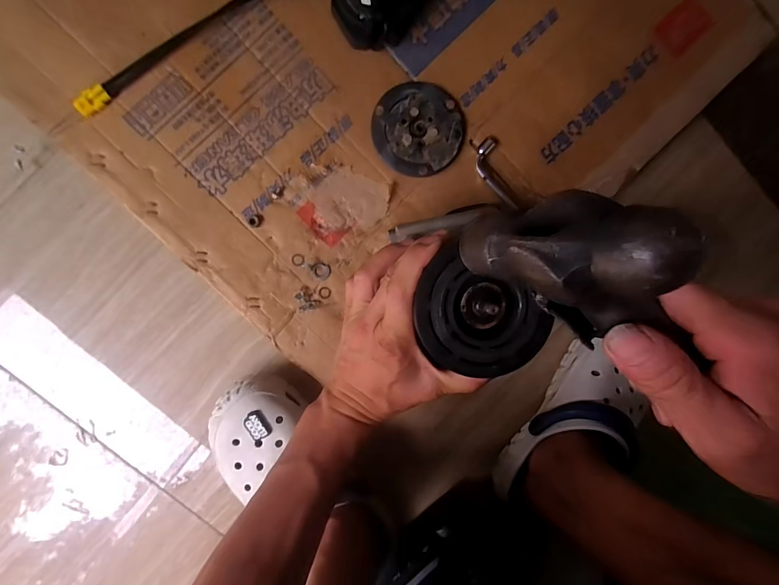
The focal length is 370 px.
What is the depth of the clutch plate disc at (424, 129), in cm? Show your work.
Endpoints: (418, 81), (418, 177)
True size ≈ 10.8 cm
Apparent size = 177 − 81 = 96 px
Depth = focal length × true size / apparent size = 370 × 10.8 / 96 = 41.6 cm
